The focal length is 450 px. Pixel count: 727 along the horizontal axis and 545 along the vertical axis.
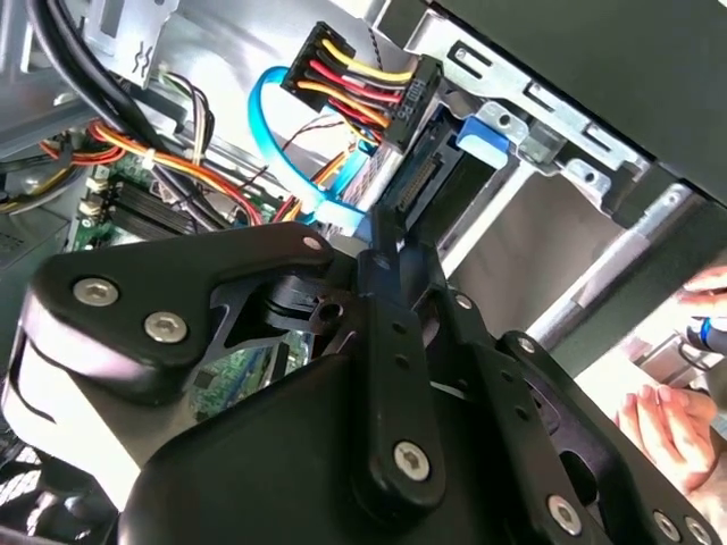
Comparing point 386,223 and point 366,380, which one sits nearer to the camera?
point 366,380

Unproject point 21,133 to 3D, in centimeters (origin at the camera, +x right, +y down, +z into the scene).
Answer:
(-15.9, -6.4, 20.6)

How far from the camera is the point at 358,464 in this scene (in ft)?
0.211

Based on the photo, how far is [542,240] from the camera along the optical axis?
0.743 ft

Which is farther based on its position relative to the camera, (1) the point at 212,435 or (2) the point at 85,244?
(2) the point at 85,244

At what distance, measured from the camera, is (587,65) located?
11.7 cm

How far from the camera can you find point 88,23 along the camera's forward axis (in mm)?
217

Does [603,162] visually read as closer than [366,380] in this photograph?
No

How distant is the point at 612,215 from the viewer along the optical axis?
144 millimetres

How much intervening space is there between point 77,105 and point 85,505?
0.267 metres

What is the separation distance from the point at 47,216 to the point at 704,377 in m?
0.554

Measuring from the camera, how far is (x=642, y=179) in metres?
0.137

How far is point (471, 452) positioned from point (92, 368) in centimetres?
6.4

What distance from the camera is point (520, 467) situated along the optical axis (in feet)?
0.233

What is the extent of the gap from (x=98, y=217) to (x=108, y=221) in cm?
1.4

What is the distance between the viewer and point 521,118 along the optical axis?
0.454ft

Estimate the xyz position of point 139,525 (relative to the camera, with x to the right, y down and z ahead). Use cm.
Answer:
(-2.5, 2.9, 5.0)
